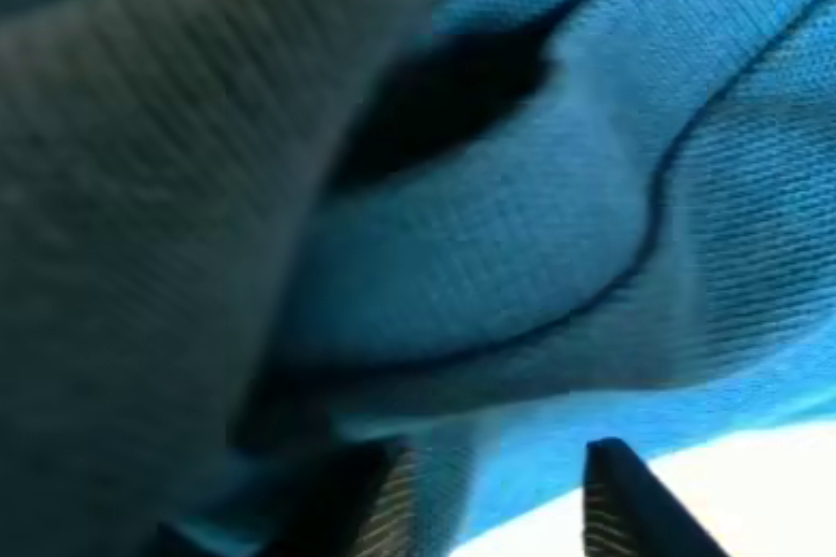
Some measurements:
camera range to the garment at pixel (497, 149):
9 cm.
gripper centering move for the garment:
Right: 0 cm and up: 4 cm.
